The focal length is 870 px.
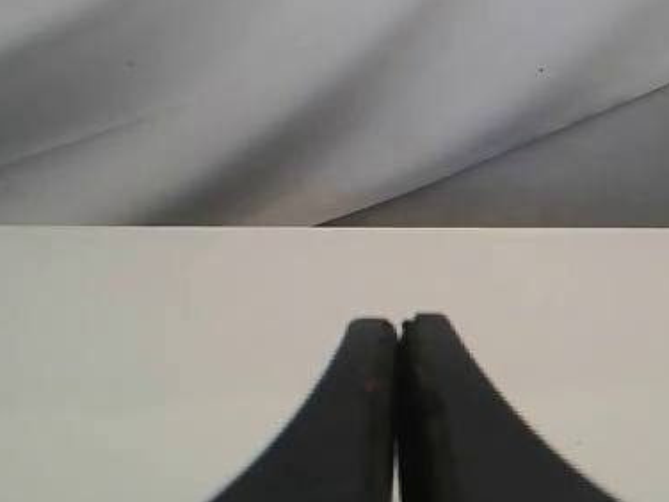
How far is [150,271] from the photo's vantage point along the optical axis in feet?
2.149

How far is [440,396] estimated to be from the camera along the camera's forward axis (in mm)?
93

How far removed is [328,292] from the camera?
61.8 cm

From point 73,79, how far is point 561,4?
0.515m

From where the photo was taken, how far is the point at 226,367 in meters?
0.539

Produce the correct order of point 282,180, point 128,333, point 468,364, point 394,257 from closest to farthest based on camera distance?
point 468,364 → point 128,333 → point 394,257 → point 282,180

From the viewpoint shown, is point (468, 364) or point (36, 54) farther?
point (36, 54)

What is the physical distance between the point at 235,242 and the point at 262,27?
0.303 metres

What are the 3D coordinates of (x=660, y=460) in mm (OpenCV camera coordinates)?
(168, 107, 452)

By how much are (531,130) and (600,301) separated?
15.11 inches

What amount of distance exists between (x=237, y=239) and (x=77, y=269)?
12.0cm

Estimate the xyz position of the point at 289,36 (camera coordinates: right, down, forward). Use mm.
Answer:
(-47, -223, 901)

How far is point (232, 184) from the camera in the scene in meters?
0.975

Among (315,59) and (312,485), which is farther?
(315,59)

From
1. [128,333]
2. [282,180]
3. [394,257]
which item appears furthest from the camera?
[282,180]

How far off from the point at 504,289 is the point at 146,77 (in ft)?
1.603

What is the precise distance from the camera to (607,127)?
941mm

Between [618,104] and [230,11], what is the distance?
1.397 ft

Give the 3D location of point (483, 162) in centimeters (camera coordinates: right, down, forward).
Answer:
(16.5, -9.8, 96.1)

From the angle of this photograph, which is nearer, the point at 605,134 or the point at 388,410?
the point at 388,410

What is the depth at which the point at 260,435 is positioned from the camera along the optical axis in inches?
18.98

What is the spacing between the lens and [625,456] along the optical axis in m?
0.456

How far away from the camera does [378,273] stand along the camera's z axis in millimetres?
643
